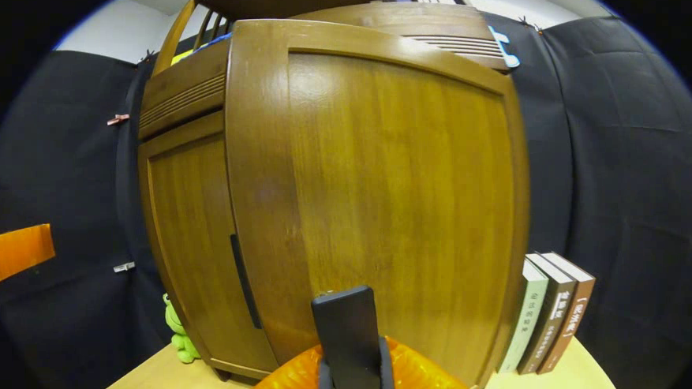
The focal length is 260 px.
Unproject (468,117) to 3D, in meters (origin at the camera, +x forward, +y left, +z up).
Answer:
(0.137, -0.074, 0.056)

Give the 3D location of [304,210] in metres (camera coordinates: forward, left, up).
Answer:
(0.114, 0.019, -0.008)

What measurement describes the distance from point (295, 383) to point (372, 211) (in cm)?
9.9

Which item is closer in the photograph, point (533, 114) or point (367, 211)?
point (367, 211)

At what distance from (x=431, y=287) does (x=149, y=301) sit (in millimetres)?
660

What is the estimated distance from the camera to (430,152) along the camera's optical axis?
0.436 ft

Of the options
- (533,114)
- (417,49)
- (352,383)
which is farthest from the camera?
(533,114)

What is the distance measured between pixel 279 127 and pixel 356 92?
47 millimetres

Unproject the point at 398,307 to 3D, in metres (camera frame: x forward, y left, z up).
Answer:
(0.128, -0.030, -0.072)

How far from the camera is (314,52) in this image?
0.12 metres

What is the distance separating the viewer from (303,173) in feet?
0.38

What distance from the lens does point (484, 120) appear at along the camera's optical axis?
14.0 centimetres

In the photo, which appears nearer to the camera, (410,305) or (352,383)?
(352,383)

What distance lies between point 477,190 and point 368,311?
0.10 meters

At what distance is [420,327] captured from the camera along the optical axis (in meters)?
0.13

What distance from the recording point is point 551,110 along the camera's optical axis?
0.45 meters

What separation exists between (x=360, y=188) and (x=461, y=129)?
7.5cm

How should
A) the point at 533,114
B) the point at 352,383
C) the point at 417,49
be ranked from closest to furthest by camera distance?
1. the point at 352,383
2. the point at 417,49
3. the point at 533,114

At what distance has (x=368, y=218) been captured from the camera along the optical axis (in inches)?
5.02

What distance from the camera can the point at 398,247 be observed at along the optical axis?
13.1 centimetres

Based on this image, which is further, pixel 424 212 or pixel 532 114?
pixel 532 114

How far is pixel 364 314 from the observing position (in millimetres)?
100

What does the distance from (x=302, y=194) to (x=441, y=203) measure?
0.249 feet
